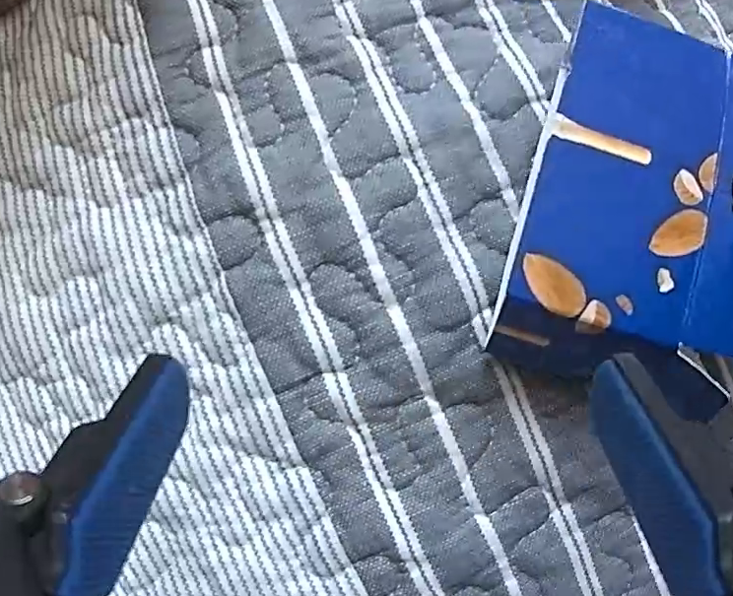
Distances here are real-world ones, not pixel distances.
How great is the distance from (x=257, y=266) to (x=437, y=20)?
0.09 m

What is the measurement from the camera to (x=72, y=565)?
6.8 cm

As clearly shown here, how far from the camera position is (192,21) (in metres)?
0.17

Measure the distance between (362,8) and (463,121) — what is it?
0.159 feet

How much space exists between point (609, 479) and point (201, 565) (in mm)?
120

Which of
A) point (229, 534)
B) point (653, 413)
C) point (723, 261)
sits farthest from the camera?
point (229, 534)

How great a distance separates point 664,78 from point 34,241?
0.590 feet

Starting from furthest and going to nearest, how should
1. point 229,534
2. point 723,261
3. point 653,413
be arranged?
point 229,534, point 723,261, point 653,413

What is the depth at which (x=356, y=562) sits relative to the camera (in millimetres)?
163

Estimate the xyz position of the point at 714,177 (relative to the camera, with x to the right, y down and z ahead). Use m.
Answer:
(0.082, -0.026, 0.124)

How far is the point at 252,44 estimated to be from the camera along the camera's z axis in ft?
0.56

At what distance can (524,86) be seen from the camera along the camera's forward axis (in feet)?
0.57

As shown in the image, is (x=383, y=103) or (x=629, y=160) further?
(x=383, y=103)

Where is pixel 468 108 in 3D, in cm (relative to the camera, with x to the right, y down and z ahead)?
(3.0, -5.6, 17.2)

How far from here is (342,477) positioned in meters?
0.16

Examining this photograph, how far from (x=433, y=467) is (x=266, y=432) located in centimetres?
4.7

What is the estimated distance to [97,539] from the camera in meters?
0.08

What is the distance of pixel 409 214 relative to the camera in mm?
169

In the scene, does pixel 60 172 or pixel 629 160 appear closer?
pixel 629 160

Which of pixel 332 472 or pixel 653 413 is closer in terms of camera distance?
pixel 653 413

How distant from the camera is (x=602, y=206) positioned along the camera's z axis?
12.8 centimetres

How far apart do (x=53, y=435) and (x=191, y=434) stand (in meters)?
0.04

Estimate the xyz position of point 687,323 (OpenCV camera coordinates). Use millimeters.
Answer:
(71, 8, 123)
